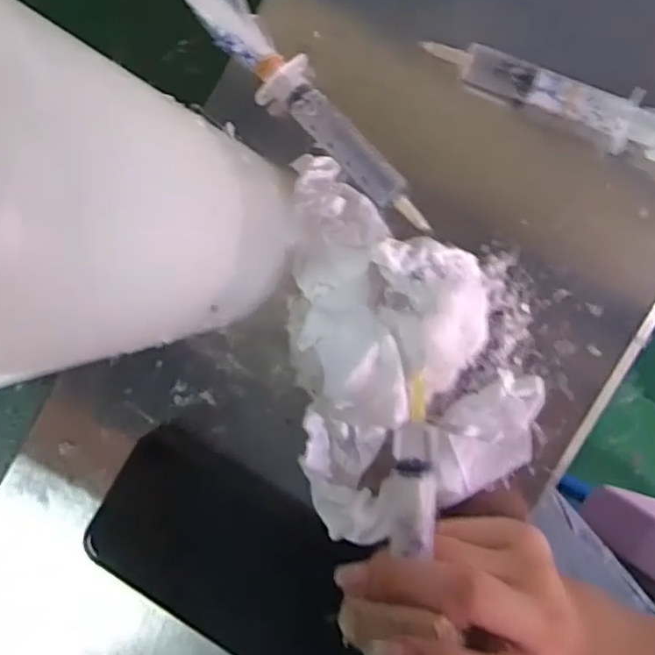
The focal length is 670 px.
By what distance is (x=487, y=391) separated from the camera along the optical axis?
0.311m

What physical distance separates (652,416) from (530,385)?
0.799 m

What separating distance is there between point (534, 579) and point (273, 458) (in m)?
0.131

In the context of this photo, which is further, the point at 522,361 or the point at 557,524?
the point at 557,524

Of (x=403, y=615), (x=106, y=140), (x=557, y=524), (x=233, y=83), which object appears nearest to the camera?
(x=106, y=140)

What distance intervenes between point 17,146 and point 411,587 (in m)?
0.193

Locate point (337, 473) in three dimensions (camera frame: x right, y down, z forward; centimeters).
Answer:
(0.5, 6.9, 32.4)

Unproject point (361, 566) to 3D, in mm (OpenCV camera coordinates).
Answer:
(14, 91, 265)

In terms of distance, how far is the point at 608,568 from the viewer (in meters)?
0.505

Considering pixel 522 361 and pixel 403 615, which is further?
pixel 522 361

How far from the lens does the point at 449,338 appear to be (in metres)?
0.272

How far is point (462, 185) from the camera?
1.627ft

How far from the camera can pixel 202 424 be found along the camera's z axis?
340mm

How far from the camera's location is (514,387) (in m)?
0.307

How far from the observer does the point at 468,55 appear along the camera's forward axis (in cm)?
29.3

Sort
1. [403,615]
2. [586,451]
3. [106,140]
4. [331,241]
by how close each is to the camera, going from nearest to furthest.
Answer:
[106,140]
[403,615]
[331,241]
[586,451]

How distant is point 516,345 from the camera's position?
1.018 ft

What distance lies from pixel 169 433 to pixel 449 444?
139mm

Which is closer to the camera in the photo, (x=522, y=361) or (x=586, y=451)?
(x=522, y=361)

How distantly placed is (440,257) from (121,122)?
14.2 centimetres

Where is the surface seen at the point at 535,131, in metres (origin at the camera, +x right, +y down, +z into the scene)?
(0.146, -0.138, 0.453)

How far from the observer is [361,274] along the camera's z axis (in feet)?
0.974

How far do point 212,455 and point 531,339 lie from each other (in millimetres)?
166
